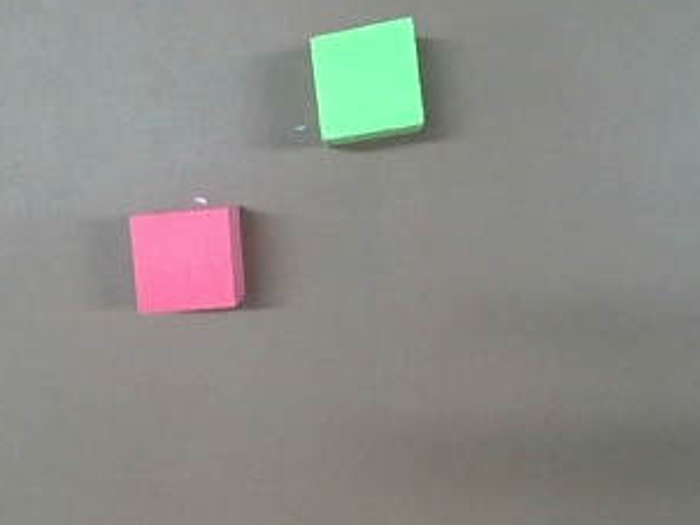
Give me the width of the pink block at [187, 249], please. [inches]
That'd be about 2.5 inches.
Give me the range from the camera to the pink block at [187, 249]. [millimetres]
Looks like 537 millimetres.
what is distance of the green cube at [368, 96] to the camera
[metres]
It's about 0.516 metres away.
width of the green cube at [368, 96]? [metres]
Just about 0.057 metres.
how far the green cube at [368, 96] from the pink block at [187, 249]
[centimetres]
Close to 13.8 centimetres.
